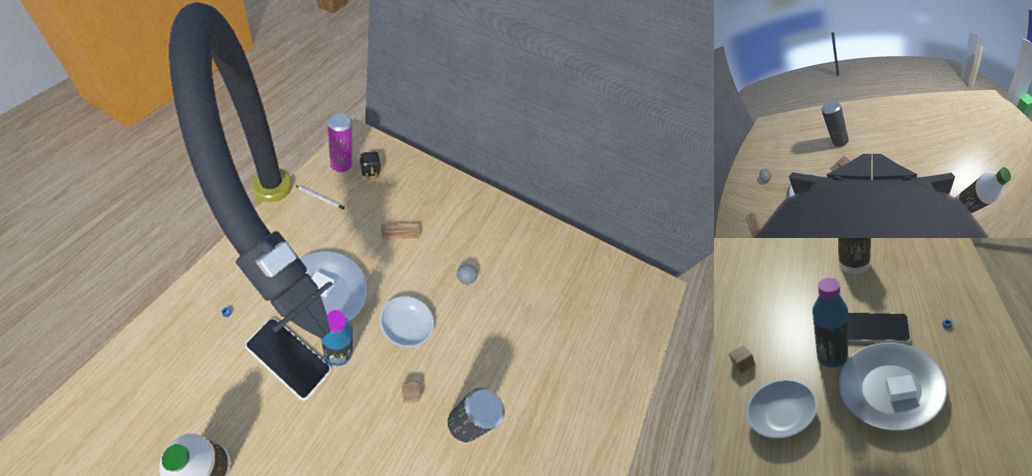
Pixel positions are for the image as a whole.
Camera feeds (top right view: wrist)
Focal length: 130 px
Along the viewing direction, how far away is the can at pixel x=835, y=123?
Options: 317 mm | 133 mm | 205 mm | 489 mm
317 mm

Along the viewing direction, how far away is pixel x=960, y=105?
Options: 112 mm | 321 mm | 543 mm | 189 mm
543 mm

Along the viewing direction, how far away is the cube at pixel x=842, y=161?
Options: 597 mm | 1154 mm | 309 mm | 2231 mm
309 mm

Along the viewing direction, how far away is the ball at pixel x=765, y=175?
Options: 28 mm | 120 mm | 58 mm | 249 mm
249 mm

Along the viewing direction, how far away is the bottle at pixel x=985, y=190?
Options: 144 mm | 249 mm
144 mm

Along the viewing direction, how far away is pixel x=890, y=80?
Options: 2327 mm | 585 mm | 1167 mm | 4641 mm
2327 mm

